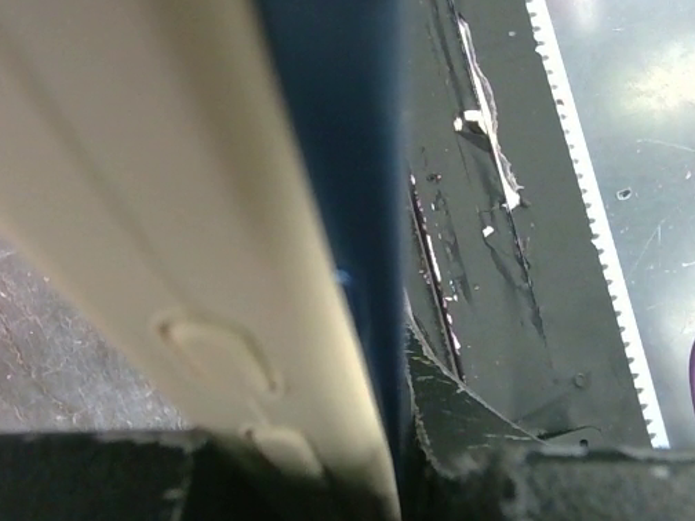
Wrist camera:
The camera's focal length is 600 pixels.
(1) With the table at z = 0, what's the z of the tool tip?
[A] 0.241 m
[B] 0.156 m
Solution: [A]
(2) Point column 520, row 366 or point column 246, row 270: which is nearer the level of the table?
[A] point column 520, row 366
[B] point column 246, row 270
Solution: [A]
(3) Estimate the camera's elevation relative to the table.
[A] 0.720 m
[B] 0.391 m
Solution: [B]
